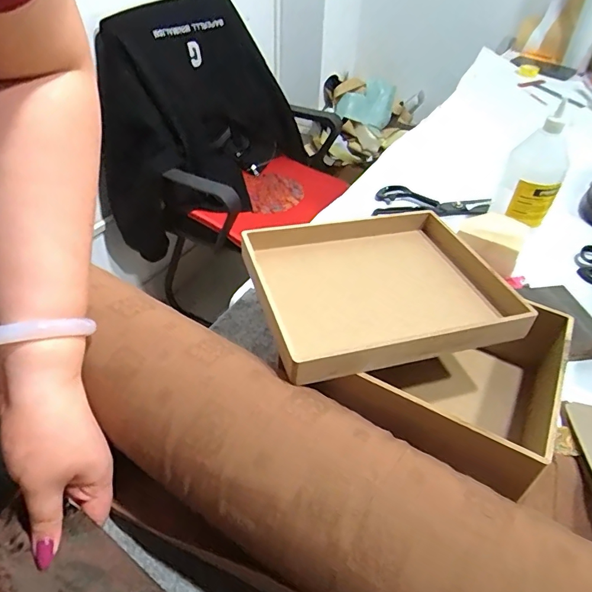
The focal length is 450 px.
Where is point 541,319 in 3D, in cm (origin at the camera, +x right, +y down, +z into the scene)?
(24.4, 2.3, 45.1)

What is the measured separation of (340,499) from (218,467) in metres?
0.085

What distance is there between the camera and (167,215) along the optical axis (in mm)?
1176

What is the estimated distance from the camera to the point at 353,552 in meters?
0.266

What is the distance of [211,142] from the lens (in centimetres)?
125.8

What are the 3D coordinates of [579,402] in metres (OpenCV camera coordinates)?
(0.285, 0.107, 0.455)

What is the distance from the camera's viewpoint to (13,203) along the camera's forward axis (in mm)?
304

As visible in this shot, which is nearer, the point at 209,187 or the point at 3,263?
the point at 3,263

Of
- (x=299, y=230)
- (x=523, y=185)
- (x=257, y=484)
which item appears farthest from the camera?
(x=523, y=185)

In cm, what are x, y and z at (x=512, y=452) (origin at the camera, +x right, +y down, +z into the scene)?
(15.3, 11.1, 32.0)

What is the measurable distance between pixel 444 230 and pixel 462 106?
2.131ft

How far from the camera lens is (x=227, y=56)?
1.308 m

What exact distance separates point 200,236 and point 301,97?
733mm

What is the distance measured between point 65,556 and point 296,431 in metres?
0.196

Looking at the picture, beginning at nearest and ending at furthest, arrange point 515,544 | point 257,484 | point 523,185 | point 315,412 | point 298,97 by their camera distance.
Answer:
point 515,544
point 257,484
point 315,412
point 523,185
point 298,97

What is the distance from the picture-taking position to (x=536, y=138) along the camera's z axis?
573 millimetres

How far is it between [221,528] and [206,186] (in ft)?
2.790

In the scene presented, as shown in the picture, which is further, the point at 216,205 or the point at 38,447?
the point at 216,205

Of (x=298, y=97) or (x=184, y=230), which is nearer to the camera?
(x=184, y=230)

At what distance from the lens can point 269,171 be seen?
1.361m

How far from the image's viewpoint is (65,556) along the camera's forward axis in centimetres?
33.1

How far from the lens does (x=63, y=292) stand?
327mm

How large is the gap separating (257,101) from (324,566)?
1383mm
